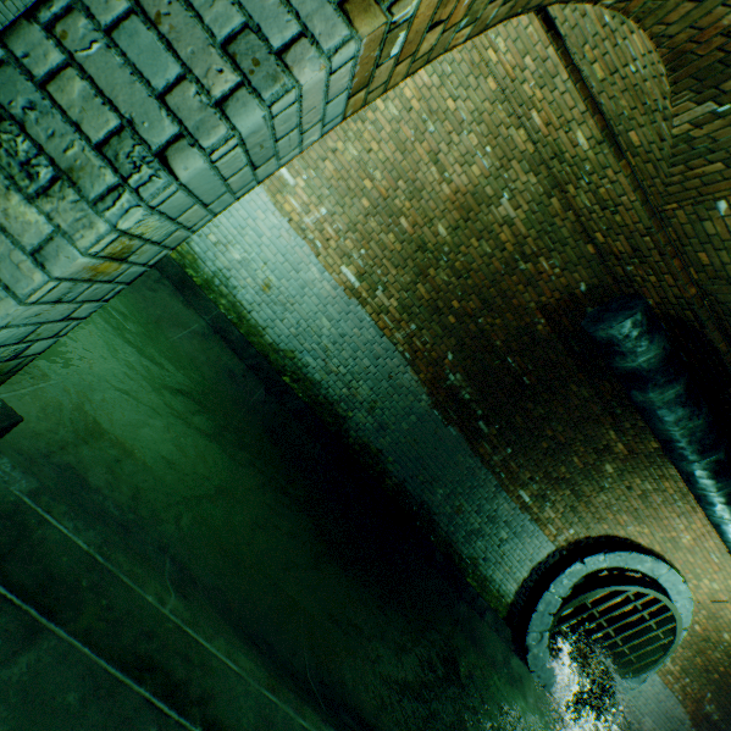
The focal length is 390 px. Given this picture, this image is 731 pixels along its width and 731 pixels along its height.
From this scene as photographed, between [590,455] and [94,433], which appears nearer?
[94,433]

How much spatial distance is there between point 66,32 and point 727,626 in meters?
12.1

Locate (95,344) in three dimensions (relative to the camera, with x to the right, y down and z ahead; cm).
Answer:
(-252, -20, 370)

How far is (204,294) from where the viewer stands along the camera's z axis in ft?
18.3

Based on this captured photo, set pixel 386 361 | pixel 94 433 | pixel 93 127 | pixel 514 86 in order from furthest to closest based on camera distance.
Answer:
1. pixel 386 361
2. pixel 514 86
3. pixel 94 433
4. pixel 93 127

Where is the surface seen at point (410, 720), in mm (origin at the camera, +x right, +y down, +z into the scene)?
(393, 3054, 3412)

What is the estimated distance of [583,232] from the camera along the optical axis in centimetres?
457

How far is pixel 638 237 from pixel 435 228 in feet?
8.44

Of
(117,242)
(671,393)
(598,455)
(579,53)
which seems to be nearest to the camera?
(117,242)

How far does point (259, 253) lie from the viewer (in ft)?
18.7

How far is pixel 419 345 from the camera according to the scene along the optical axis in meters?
6.26

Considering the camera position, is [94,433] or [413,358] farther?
[413,358]

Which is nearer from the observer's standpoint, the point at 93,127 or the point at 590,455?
the point at 93,127

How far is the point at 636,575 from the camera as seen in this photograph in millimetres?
7675

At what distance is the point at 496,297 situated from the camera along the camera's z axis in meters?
5.84

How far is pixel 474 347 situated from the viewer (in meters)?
6.28

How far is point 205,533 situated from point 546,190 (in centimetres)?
495

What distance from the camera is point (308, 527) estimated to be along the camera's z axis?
483 centimetres

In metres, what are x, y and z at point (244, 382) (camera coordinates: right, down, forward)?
(-1.70, 0.24, 5.57)

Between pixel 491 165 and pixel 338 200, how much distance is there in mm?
2136

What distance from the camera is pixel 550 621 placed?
7.34m

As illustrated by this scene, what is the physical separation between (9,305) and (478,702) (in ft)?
23.4

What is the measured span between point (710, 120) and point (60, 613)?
4302mm
